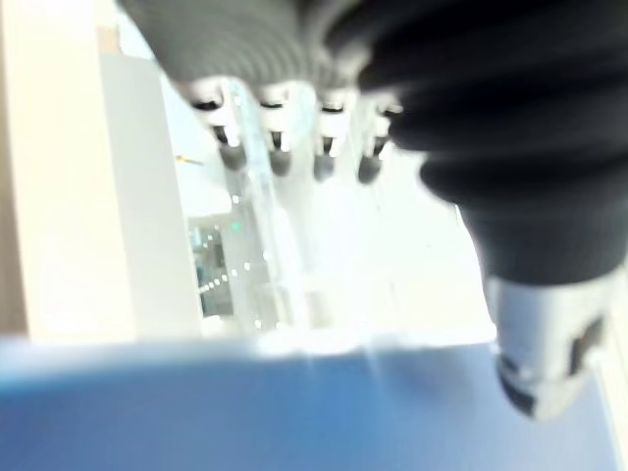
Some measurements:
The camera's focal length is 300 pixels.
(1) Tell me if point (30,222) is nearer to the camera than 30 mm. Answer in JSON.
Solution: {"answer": false}
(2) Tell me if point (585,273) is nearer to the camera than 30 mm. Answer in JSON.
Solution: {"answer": false}
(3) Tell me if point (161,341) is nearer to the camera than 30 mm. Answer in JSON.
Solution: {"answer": false}
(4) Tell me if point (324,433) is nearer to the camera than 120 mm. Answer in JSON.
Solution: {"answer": true}
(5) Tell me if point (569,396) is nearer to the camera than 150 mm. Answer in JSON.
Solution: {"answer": true}
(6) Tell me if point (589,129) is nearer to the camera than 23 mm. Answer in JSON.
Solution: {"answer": false}
